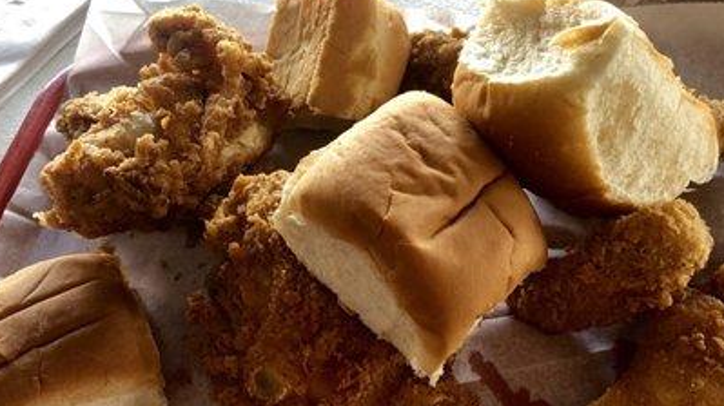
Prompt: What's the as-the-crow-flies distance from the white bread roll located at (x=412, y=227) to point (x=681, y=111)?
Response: The distance is about 11.0 cm.

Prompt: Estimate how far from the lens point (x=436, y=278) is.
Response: The depth is 41.5 cm.

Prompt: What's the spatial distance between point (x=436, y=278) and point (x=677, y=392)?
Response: The distance is about 10.3 cm.

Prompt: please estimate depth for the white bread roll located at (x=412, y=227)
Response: 41.7 cm.

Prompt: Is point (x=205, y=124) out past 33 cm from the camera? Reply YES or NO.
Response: YES.

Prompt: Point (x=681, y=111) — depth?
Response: About 45.5 cm from the camera.

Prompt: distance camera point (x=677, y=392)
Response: 45.4 cm, roughly.

